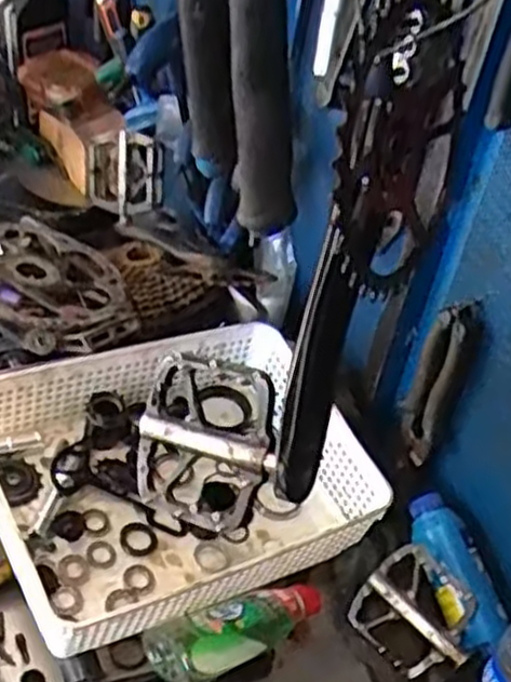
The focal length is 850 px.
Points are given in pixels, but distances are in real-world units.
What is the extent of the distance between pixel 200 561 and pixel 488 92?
0.433m

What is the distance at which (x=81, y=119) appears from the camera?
127.9 cm

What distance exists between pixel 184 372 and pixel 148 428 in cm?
4.2

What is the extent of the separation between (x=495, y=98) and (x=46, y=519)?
0.476 m

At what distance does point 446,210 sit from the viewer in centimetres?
72.8

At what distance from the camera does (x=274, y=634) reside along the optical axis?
0.699 metres

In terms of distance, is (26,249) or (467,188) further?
(26,249)

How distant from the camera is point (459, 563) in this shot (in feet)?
2.369

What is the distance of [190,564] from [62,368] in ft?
0.691

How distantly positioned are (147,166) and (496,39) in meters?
0.484

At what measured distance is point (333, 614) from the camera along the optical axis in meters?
0.739

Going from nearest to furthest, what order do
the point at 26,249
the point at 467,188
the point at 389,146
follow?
the point at 389,146 → the point at 467,188 → the point at 26,249

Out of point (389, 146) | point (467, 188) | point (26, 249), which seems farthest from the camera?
point (26, 249)

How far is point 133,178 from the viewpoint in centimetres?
104.5

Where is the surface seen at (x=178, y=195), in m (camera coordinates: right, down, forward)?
(-0.094, -0.168, 1.055)

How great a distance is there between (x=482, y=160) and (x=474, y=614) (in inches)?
13.97

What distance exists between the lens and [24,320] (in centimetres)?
83.1

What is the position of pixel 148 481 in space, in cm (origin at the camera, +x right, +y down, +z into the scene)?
(-6.8, 9.0, 53.2)

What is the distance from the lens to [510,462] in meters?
0.696

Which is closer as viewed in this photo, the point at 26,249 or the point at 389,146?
the point at 389,146

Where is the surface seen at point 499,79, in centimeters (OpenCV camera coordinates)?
(16.6, -17.4, 64.1)

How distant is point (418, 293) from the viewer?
77.3 centimetres
